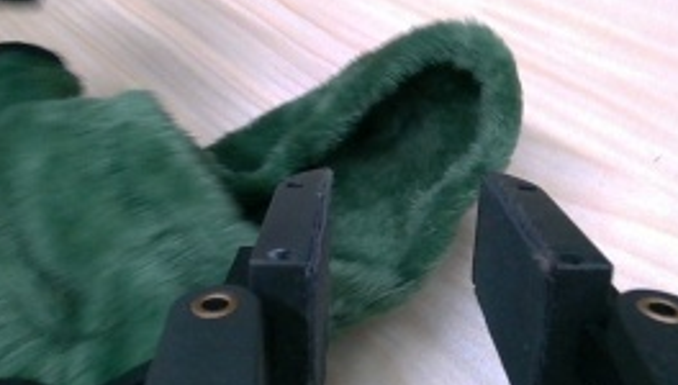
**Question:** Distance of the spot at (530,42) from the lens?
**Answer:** 24.7 centimetres

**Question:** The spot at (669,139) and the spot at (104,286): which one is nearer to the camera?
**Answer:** the spot at (104,286)

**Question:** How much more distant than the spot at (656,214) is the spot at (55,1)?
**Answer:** 9.9 centimetres

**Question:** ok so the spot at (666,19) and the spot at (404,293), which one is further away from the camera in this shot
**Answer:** the spot at (666,19)

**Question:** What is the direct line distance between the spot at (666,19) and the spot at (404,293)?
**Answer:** 19.0 centimetres

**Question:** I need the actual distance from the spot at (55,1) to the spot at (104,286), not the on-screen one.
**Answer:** 22.0 centimetres

